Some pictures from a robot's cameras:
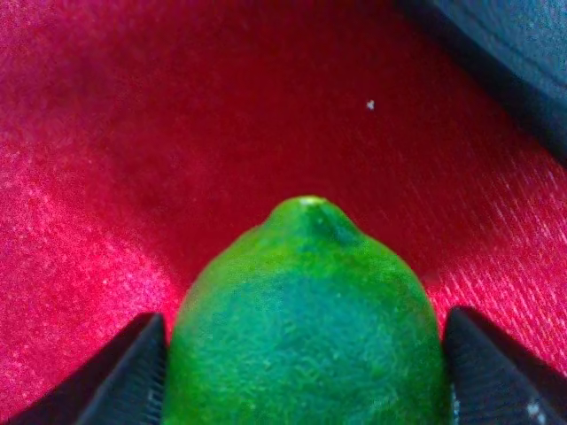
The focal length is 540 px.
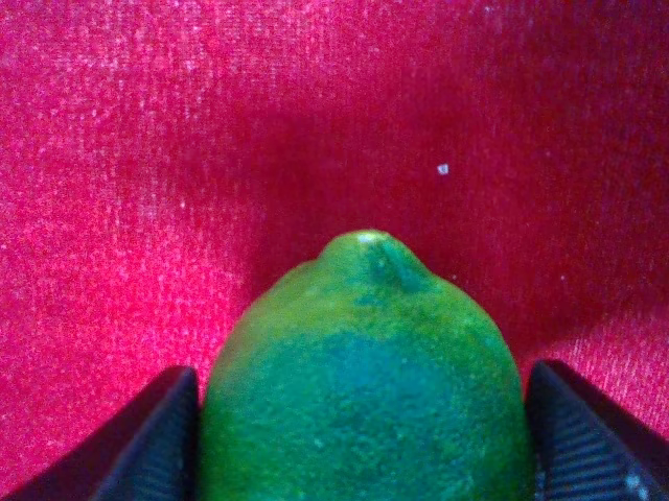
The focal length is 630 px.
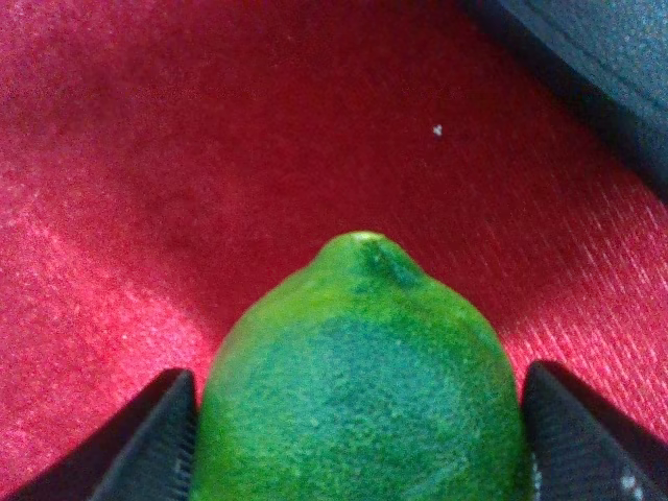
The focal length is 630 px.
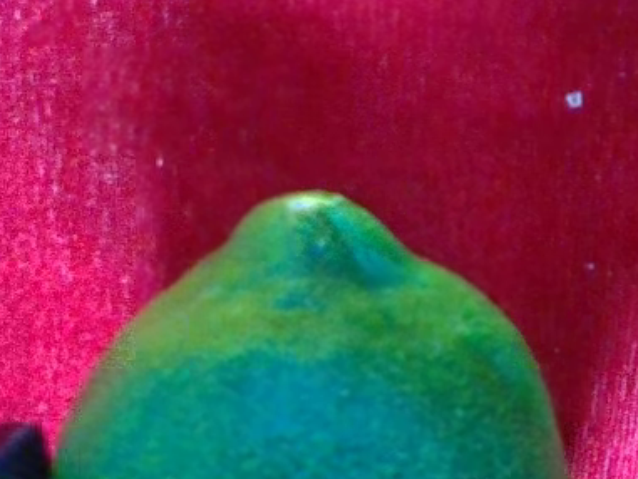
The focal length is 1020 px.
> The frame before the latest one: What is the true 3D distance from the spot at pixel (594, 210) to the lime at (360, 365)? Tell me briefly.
About 65 millimeters, straight-line.
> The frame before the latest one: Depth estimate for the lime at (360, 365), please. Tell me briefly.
About 95 millimeters.
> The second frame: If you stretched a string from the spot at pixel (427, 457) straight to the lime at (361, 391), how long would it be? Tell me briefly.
Just about 13 millimeters.
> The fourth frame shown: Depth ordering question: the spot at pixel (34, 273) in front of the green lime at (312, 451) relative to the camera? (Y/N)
N
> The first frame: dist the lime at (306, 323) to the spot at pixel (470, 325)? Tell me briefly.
About 34 millimeters.
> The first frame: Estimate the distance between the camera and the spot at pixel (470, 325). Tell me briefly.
Looks like 104 millimeters.
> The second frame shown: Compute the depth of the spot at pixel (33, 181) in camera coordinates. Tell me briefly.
Estimated at 148 millimeters.
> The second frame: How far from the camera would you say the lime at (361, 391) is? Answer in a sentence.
The camera is 92 millimeters from the lime at (361, 391).
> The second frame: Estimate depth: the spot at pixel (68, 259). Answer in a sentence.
I'd say 154 millimeters.
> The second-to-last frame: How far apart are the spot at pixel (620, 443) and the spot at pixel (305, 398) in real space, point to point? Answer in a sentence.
I get 43 millimeters.
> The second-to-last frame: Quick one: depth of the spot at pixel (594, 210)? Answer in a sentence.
It's 129 millimeters away.
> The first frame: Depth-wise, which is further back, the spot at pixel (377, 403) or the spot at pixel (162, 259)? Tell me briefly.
The spot at pixel (162, 259).
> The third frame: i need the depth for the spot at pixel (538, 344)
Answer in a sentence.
The depth is 138 millimeters.
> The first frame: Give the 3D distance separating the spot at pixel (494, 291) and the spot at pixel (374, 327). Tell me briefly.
Estimated: 54 millimeters.
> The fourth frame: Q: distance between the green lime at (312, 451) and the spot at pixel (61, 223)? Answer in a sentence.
I get 70 millimeters.
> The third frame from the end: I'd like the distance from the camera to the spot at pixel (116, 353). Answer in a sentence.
That's 161 millimeters.
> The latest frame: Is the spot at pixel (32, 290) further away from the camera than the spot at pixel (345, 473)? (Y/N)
Y
